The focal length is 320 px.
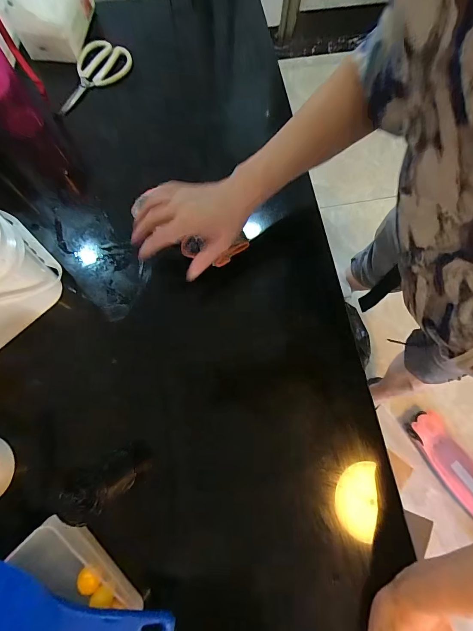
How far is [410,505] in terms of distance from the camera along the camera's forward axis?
45.00 inches

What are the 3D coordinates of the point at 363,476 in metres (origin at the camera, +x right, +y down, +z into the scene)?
(0.775, 0.982, 1.947)

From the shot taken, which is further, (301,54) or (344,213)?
(301,54)

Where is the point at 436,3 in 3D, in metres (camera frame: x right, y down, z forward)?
(0.120, -0.187, 0.191)

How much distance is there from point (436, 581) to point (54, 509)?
23.07 inches

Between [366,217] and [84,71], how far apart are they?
115.9cm

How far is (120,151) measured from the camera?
65.8 cm

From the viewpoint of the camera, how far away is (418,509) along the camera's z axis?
1.127 m

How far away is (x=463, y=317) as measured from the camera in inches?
11.76

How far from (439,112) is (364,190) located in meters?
1.305

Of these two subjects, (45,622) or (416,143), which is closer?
(416,143)

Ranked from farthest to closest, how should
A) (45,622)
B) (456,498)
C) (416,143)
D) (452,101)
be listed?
(456,498), (45,622), (416,143), (452,101)

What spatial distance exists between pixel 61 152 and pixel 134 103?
0.560ft

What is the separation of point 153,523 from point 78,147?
0.748 metres

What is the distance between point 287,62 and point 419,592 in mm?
2020

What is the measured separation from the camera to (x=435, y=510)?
3.666ft

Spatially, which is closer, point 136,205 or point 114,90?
point 136,205

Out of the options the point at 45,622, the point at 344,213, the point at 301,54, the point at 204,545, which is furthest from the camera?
the point at 301,54

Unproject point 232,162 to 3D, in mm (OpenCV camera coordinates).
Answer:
(-9, -358, 744)

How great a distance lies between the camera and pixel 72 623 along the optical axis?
0.316 meters

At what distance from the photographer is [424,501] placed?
1132 millimetres

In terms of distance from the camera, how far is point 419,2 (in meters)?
0.198

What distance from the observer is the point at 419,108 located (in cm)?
24.0
